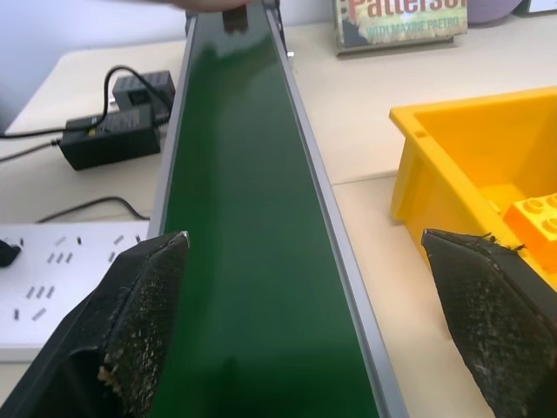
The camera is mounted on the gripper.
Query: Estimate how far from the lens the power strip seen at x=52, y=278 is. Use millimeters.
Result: 217
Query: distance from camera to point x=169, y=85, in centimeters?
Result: 39.1
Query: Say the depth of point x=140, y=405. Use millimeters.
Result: 67
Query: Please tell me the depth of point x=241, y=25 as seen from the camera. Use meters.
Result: 0.383
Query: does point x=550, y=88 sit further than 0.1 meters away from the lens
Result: yep
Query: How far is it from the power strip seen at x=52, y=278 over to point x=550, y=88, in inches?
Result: 13.6
